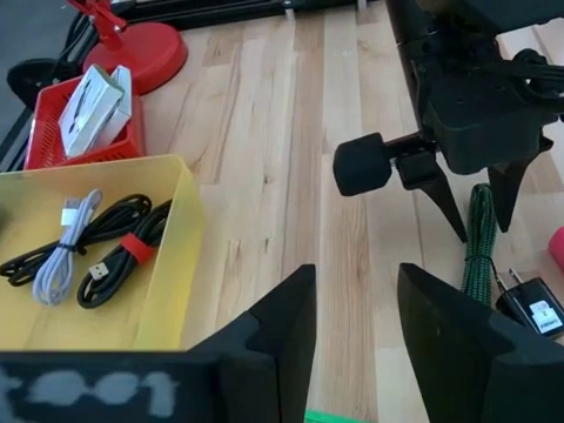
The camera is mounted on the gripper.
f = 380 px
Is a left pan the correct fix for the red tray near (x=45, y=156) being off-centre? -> Yes
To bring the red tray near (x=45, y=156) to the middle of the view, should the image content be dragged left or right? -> Right
